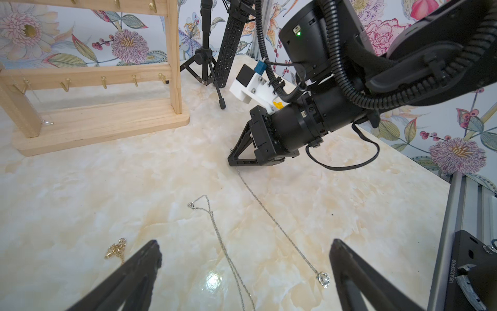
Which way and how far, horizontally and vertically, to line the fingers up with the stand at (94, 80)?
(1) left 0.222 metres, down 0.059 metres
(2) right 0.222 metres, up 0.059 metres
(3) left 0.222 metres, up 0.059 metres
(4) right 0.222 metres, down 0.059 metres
(3) left 0.222 metres, up 0.059 metres
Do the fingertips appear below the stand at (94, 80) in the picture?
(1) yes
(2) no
(1) yes
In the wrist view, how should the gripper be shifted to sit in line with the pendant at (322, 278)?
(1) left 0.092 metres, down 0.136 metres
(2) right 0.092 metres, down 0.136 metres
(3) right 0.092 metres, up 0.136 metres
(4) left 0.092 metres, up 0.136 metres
(2) right 0.092 metres, down 0.136 metres
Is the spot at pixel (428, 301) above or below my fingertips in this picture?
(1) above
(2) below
(2) below
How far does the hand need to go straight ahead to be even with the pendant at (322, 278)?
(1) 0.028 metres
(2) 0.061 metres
(2) 0.061 metres
